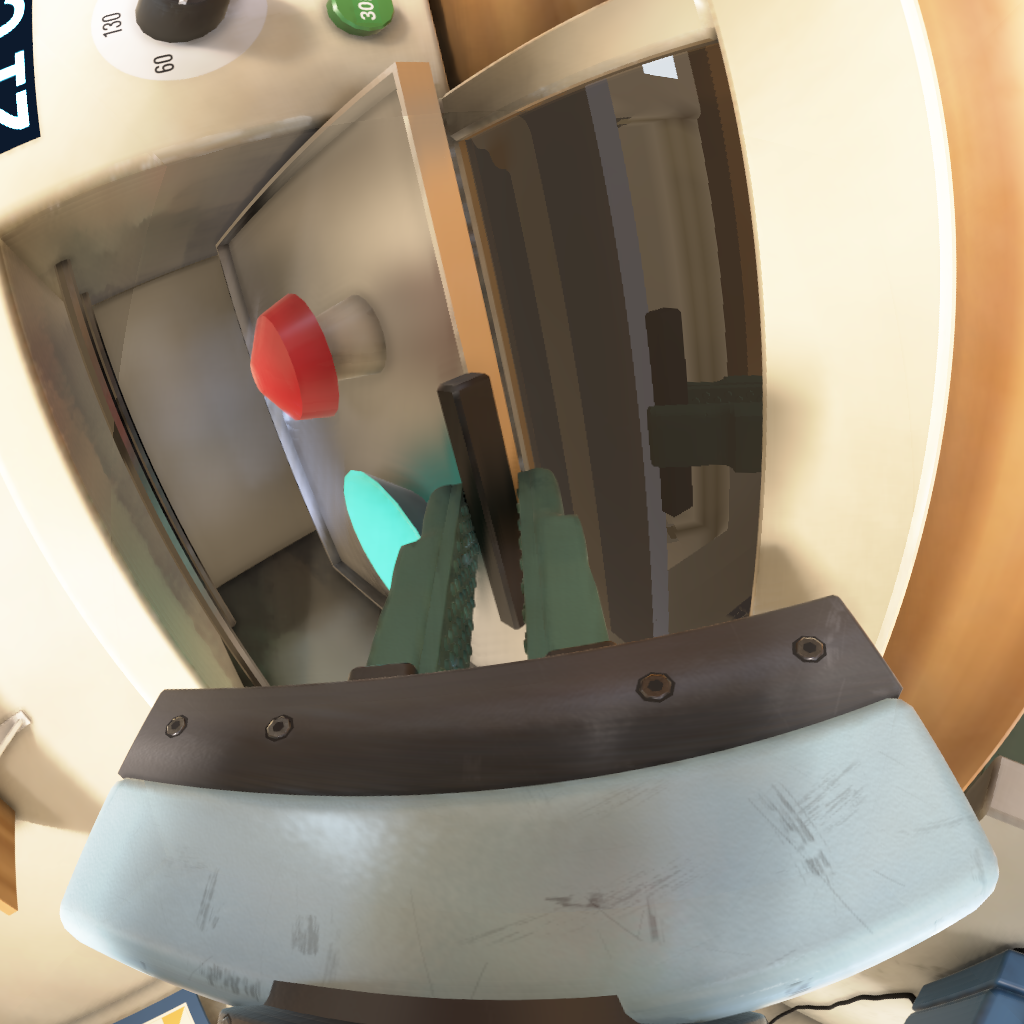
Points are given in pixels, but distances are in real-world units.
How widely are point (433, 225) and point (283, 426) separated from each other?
0.254 metres

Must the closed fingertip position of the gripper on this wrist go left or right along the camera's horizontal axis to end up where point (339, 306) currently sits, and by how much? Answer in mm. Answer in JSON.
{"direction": "left", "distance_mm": 57}

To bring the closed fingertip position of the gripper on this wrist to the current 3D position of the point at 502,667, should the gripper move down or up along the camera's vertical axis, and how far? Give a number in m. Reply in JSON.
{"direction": "down", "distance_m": 0.022}

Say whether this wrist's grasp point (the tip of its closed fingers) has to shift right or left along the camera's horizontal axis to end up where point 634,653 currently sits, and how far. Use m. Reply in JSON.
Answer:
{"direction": "right", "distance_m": 0.020}

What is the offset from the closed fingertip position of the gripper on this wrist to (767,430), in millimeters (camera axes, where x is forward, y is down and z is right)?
(-52, -16, 60)

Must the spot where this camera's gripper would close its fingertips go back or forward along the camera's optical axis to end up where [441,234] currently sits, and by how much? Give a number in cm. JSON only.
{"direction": "back", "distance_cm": 4.1}

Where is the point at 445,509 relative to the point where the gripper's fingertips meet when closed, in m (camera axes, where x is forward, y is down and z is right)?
(-0.018, 0.001, -0.013)

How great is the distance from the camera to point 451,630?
0.099 m

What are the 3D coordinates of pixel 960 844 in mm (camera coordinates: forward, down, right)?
(27, 31, 42)

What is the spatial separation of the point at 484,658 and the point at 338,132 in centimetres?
23.2

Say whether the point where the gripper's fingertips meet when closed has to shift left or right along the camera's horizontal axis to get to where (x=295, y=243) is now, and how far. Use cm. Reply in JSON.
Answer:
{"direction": "left", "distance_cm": 8.9}

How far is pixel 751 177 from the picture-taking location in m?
0.075

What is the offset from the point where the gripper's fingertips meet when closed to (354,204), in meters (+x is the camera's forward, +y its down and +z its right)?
(-0.011, -0.099, -0.047)

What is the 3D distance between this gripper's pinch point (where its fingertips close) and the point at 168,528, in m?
0.166

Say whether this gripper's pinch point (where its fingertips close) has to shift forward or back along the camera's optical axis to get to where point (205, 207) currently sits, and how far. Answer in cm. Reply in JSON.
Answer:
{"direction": "forward", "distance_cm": 2.3}

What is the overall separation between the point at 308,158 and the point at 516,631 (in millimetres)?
201

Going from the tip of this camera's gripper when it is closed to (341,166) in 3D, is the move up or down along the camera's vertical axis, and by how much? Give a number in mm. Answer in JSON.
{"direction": "up", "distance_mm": 113}

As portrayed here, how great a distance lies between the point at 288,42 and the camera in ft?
0.357

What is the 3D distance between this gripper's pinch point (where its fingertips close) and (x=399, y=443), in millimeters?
67

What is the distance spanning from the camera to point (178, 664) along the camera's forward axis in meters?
0.151
